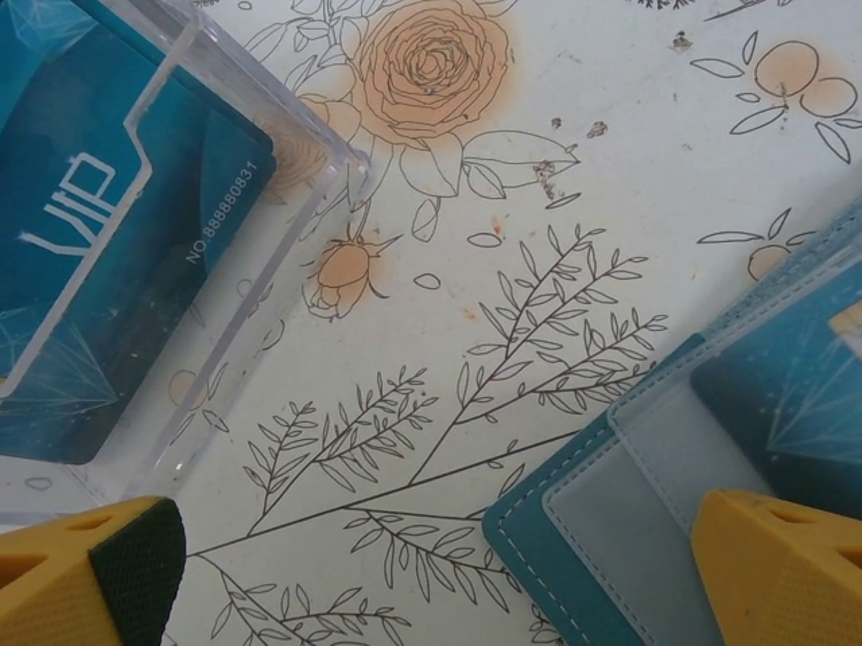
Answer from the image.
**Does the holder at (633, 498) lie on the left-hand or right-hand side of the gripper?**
Right

